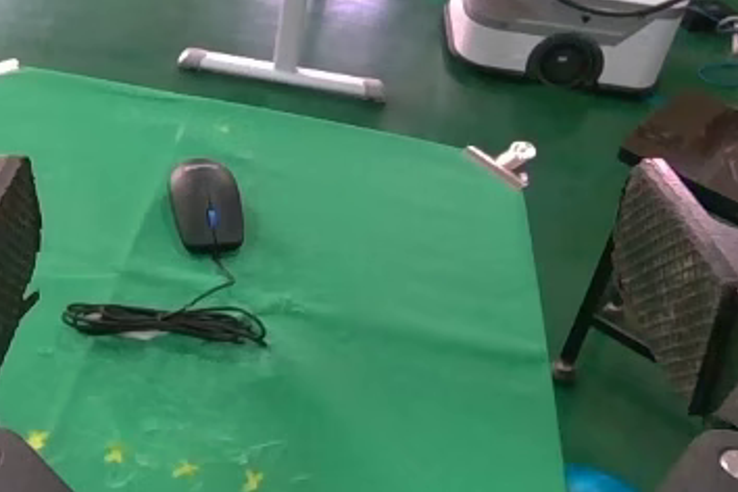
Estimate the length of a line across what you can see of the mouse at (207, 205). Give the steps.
Real size ≈ 5.8 cm
Opposite edges: (173, 212), (240, 200)
Size in pixels = √((240 - 173)² + (212 - 200)²) = 68 px
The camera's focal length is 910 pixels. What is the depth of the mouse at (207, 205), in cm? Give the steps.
Distance = focal length · real size / size in pixels = 910 · 5.8 / 68 = 77.6 cm
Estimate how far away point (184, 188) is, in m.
0.775
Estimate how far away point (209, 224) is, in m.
0.751
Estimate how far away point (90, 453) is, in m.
0.583
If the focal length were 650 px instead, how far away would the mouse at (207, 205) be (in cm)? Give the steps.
Distance = focal length · real size / size in pixels = 650 · 5.8 / 68 = 55.4 cm
